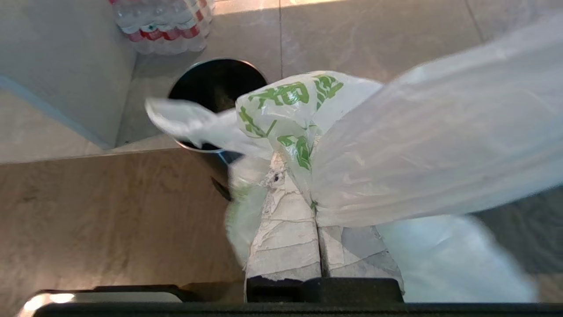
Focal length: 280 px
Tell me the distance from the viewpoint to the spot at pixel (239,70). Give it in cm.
Looks like 54.9 cm.

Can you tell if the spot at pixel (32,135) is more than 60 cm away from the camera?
yes

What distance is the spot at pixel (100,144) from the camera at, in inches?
Roughly 32.3 in.

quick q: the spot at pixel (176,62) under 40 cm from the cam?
no

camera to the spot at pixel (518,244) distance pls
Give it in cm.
63.1 cm from the camera.

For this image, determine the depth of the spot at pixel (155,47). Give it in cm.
It's about 95.6 cm away.

